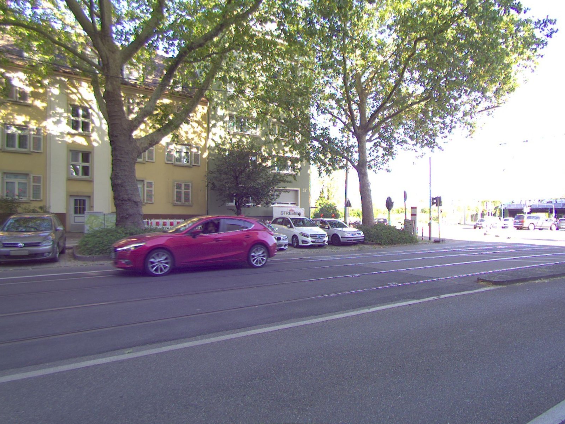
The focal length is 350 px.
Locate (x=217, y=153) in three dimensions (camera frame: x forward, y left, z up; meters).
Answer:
(28.28, 5.22, 4.54)

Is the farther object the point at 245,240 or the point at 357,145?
the point at 357,145

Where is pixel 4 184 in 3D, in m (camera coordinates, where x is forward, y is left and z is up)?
(21.95, 17.10, 1.61)

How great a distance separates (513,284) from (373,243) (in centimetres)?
1177

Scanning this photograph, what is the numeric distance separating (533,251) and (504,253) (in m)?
1.98

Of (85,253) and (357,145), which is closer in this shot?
(85,253)

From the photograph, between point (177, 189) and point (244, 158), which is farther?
point (177, 189)

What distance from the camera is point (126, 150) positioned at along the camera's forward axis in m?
14.4

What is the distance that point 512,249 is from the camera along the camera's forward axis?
47.4 feet

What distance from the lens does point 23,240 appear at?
1107 cm

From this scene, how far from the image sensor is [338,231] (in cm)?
1892

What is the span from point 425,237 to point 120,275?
64.6 ft

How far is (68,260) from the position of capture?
11.8 metres

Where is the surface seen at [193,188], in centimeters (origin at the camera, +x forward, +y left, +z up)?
(2774, 701, 179)

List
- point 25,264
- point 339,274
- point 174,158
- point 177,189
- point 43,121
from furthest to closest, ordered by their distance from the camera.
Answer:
point 174,158, point 177,189, point 43,121, point 25,264, point 339,274

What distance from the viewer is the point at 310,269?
29.5 ft

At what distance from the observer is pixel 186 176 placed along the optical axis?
27.5 metres

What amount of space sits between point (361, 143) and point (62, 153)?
64.2 ft

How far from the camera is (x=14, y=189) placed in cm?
2215

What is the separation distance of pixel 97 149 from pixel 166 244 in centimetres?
1904

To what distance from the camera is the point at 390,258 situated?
11.5 meters

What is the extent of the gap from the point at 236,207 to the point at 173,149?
6401 millimetres

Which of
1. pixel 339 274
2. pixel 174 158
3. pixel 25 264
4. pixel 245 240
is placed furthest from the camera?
pixel 174 158
